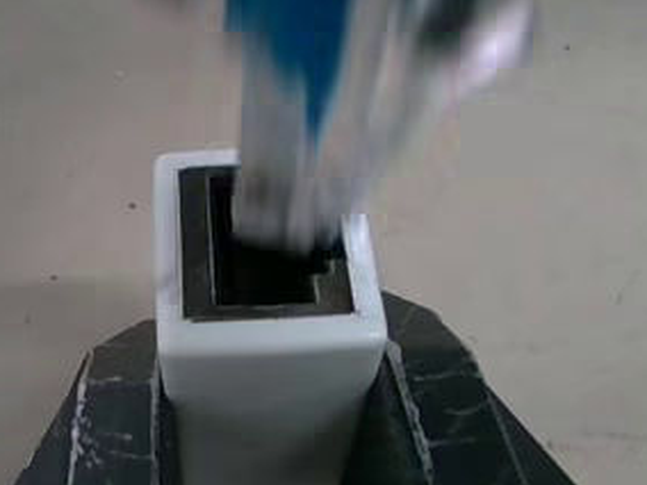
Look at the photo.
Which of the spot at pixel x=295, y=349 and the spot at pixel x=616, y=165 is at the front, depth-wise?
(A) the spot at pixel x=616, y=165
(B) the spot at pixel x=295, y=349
(B) the spot at pixel x=295, y=349

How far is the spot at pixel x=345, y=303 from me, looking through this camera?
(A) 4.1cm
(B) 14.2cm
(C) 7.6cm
(C) 7.6cm

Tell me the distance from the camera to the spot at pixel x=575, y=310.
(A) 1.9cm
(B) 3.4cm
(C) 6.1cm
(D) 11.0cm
(D) 11.0cm

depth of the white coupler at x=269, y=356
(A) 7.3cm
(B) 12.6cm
(A) 7.3cm

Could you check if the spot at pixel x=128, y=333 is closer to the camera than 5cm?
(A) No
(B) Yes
(A) No

